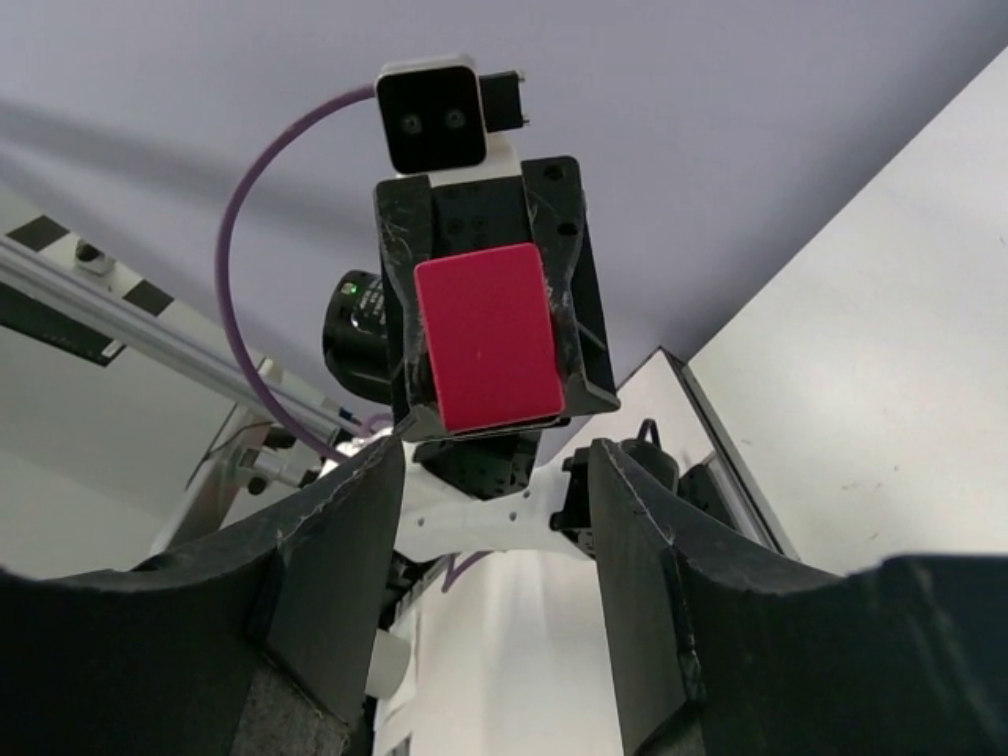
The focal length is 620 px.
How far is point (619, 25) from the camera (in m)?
0.56
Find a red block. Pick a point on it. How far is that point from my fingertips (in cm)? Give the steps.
Where the fingertips would meet: pixel (493, 452), depth ≈ 14.9 cm
Red block: pixel (484, 306), depth ≈ 14.7 cm
Forward = object depth - fingertip depth = 14.7 - 14.9 = -0.2 cm
Right of the fingertips ≈ -0.2 cm
Down from the fingertips ≈ -3.5 cm
Total distance = √(forward² + right² + down²) = √((-0.2)² + (-0.2)² + (-3.5)²) = 3.5 cm
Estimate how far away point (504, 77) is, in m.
0.26
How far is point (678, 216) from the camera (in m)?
0.65
